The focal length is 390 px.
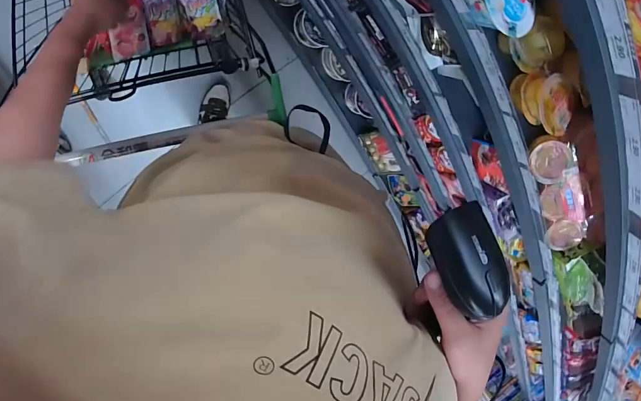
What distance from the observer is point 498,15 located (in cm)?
45.1

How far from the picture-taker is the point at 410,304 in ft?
1.229

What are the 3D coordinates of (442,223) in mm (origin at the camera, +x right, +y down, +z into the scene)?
(104, 20, 317)

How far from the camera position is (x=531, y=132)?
0.602 m

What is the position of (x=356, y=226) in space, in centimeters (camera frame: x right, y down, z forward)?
(3.3, 2.4, 35.8)

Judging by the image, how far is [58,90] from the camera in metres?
0.382

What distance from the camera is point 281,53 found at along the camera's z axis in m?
1.456

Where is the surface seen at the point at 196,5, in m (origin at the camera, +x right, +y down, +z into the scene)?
(-0.243, -0.402, 0.693)

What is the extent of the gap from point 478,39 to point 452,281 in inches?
15.76

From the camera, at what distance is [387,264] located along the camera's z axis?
38.3cm

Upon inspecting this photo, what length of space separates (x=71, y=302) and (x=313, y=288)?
16.0 cm

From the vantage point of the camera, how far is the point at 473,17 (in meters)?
0.504

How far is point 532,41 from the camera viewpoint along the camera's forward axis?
0.487 metres

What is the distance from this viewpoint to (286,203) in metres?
0.320
